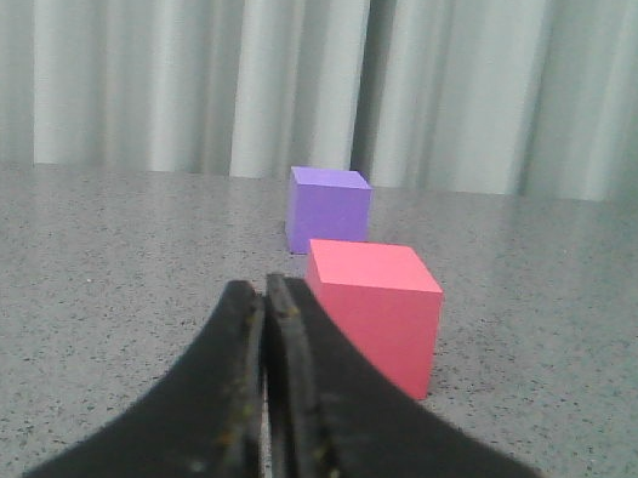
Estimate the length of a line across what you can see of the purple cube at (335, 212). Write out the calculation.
Real size ≈ 6.4 cm
Opposite edges: (288, 209), (367, 215)
Size in the image = √((367 - 288)² + (215 - 209)²) = 79 px
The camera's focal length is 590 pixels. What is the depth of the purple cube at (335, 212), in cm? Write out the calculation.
Depth = focal length · real size / size in the image = 590 · 6.4 / 79 = 47.8 cm
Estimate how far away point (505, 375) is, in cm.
33.6
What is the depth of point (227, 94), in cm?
72.3
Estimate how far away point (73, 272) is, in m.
0.419
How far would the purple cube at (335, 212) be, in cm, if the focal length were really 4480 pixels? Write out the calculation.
Depth = focal length · real size / size in the image = 4480 · 6.4 / 79 = 362.9 cm
